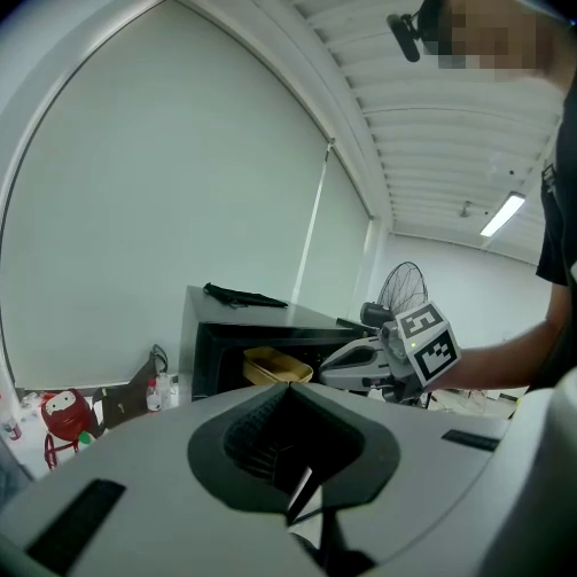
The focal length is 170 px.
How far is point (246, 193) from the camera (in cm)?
94.3
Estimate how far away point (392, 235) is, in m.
3.482
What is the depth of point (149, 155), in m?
0.505
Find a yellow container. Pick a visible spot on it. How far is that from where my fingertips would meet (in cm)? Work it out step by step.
Where the fingertips would meet: at (297, 374), depth ≈ 11.0 cm
Yellow container: at (274, 368), depth ≈ 45.7 cm
Forward = object depth − fingertip depth = 45.7 − 11.0 = 34.7 cm
Right of the fingertips ≈ -3.9 cm
Down from the fingertips ≈ 15.2 cm
Straight-line distance = √(forward² + right² + down²) = √(34.7² + (-3.9)² + 15.2²) = 38.1 cm
